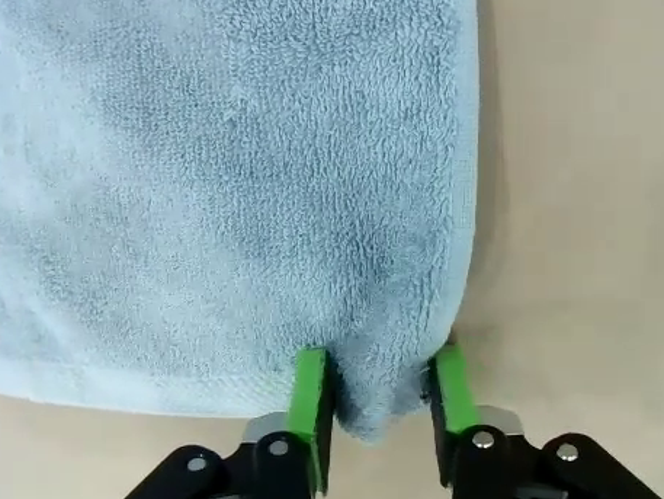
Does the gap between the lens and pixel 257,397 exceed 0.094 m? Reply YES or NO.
YES

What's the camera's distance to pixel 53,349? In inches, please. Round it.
Around 7 in.

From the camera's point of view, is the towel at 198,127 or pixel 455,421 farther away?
The towel at 198,127 is further away.

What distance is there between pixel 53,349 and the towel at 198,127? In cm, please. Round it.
I'd say 10 cm.

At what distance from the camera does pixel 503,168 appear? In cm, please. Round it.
Around 13 cm.

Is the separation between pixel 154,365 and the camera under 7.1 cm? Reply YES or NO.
NO

